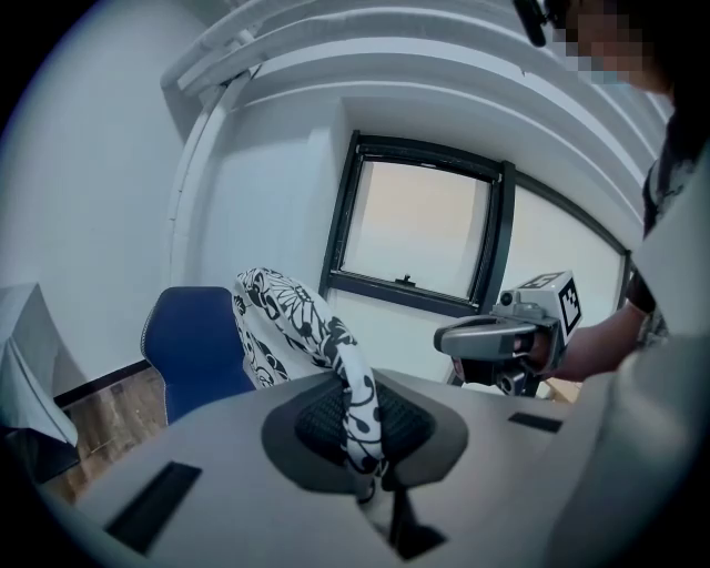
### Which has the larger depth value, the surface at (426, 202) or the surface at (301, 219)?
the surface at (426, 202)

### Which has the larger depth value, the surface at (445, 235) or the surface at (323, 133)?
the surface at (445, 235)

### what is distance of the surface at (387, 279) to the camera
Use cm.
93.8 cm

